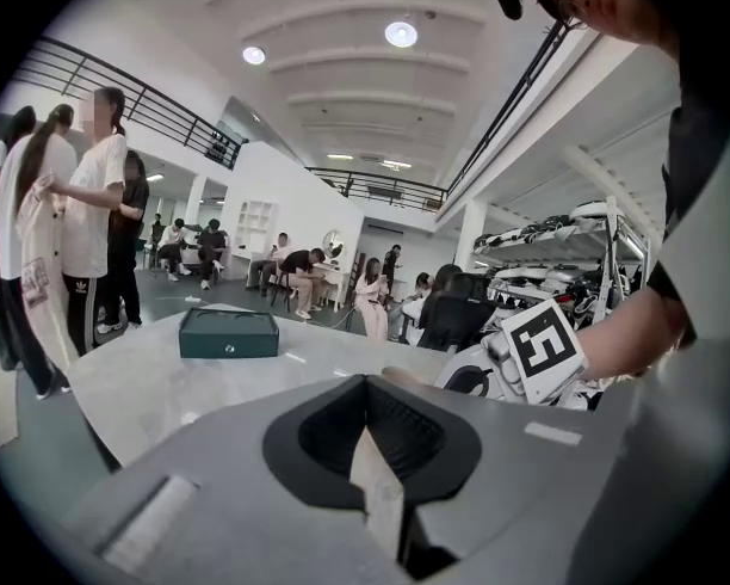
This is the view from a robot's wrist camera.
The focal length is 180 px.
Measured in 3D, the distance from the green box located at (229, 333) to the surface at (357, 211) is 3.87 metres.
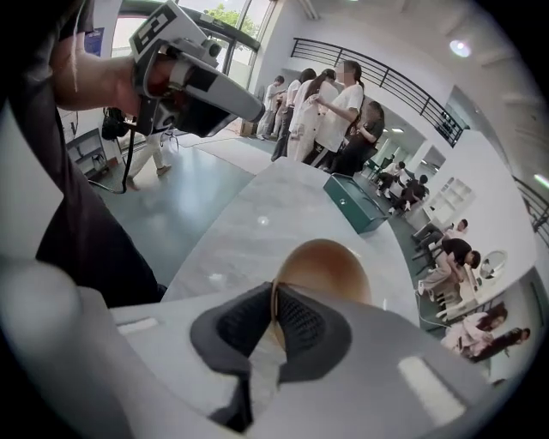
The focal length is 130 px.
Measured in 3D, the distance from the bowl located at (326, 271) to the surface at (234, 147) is 2.83 metres.
